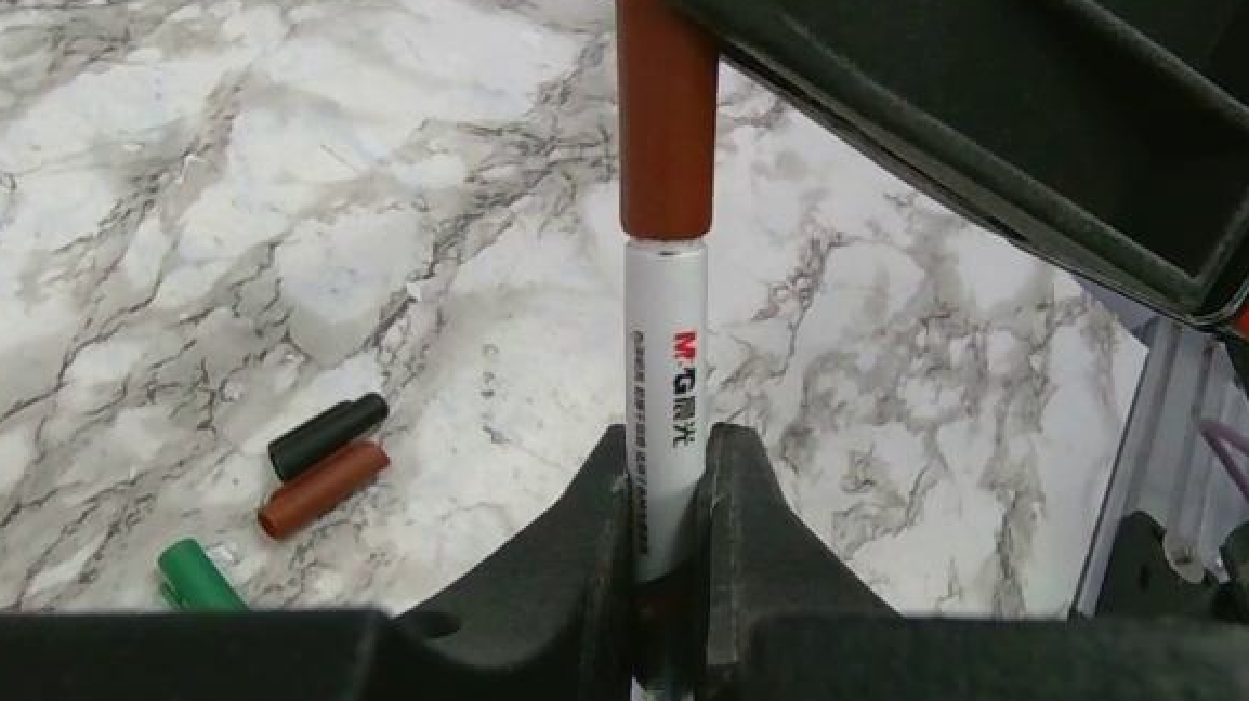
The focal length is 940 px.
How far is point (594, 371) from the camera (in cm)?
38.3
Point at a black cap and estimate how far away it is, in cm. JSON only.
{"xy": [330, 431], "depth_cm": 30.2}
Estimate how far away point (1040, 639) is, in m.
0.03
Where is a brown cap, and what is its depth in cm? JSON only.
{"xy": [661, 46], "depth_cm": 10.1}
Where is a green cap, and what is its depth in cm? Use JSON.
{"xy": [191, 583], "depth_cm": 25.9}
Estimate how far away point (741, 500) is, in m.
0.11
